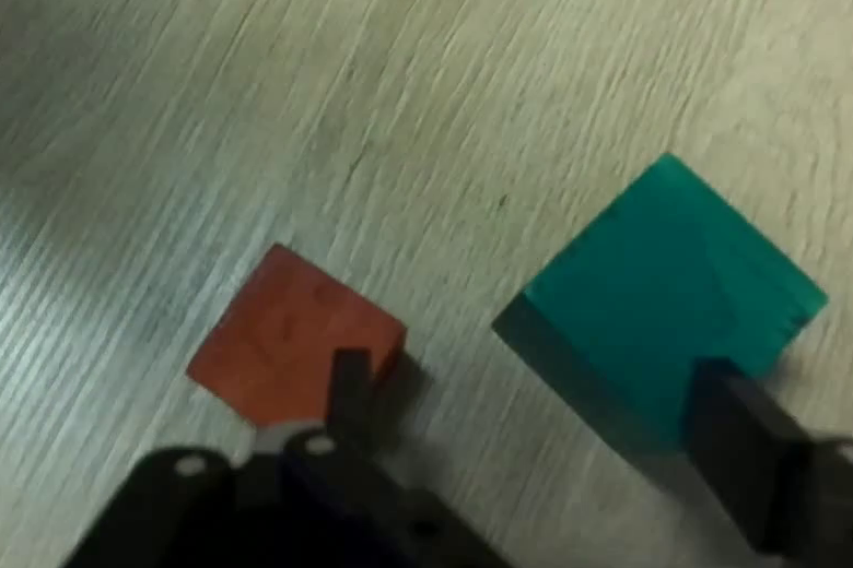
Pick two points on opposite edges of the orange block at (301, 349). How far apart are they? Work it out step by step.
Real size ≈ 3.9 cm
Edge pixels: (249, 424), (346, 286)
Size in the image = √((346 − 249)² + (424 − 286)²) = 169 px
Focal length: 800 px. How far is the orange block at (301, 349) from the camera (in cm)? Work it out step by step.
Depth = focal length × real size ÷ size in the image = 800 × 3.9 ÷ 169 = 18.5 cm
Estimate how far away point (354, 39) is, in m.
0.247
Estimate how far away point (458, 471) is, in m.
0.221
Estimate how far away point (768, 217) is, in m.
0.236
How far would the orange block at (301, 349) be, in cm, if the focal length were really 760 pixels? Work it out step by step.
Depth = focal length × real size ÷ size in the image = 760 × 3.9 ÷ 169 = 17.5 cm
